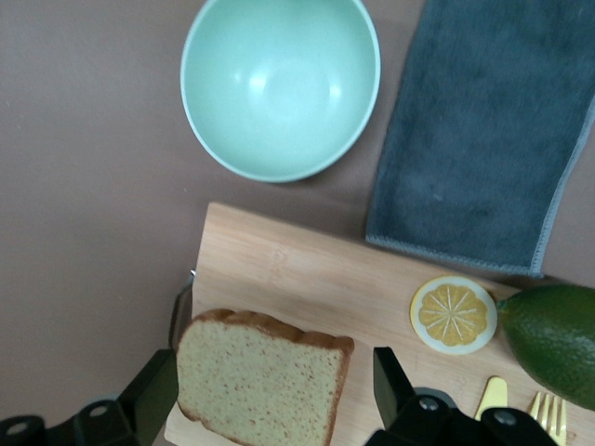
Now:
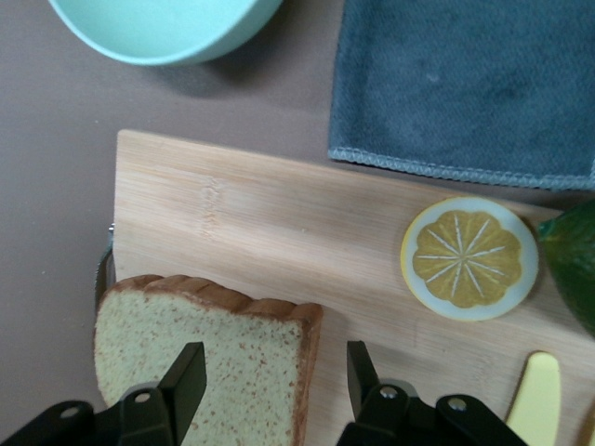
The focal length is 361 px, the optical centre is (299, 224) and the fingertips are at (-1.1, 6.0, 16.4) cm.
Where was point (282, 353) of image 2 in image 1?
[326, 371]
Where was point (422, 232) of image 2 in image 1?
[426, 295]
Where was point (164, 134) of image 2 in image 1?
[245, 210]
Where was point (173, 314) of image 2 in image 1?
[246, 340]
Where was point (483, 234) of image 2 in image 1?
[465, 300]
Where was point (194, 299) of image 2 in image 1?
[264, 331]
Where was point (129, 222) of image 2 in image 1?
[209, 269]
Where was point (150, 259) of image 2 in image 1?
[223, 297]
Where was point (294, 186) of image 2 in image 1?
[340, 257]
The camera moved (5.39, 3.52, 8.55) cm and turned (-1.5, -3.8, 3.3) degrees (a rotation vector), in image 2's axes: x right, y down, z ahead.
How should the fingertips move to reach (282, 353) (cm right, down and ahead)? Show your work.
Same point in image 1: (326, 371)
Lens distortion: small
Corrected for the turn = (326, 371) rotated by (1.5, 3.8, -3.3) degrees = (358, 359)
Parallax in x = 358 - 282 = 76 px
Pixels from centre = 358 - 299 = 59 px
Depth = (focal length * move right - pixels from centre * move ahead) / parallax = (361 * 5.39 - 59 * 8.55) / 76 = (1945.79 - 504.45) / 76 = 1441.34 / 76 = 19.0 cm
Right of the camera = (x - centre x) * depth / focal length = (282 - 299) * 19.0 / 361 = -0.9 cm
Down from the camera = (y - centre y) * depth / focal length = (353 - 224) * 19.0 / 361 = 6.8 cm
From the fingertips = (right, down, depth) - fingertips = (-0.9, 6.8, 19.0) - (-1.1, 6.0, 16.4) = (0.2, 0.8, 2.6) cm
Would the fingertips close on that exact spot? no
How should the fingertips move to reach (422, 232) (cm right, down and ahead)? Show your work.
Same point in image 1: (426, 295)
Lens distortion: small
Corrected for the turn = (426, 295) rotated by (1.5, 3.8, -3.3) degrees = (457, 279)
Parallax in y = 279 - 232 = 47 px
Pixels from centre = 279 - 224 = 55 px
Depth = (focal length * move down - pixels from centre * move ahead) / parallax = (361 * 3.52 - 55 * 8.55) / 47 = (1270.72 - 470.25) / 47 = 800.47 / 47 = 17.0 cm
Right of the camera = (x - centre x) * depth / focal length = (422 - 299) * 17.0 / 361 = 5.8 cm
Down from the camera = (y - centre y) * depth / focal length = (232 - 224) * 17.0 / 361 = 0.4 cm
From the fingertips = (right, down, depth) - fingertips = (5.8, 0.4, 17.0) - (-1.1, 6.0, 16.4) = (6.9, -5.6, 0.6) cm
Would the fingertips close on that exact spot? no
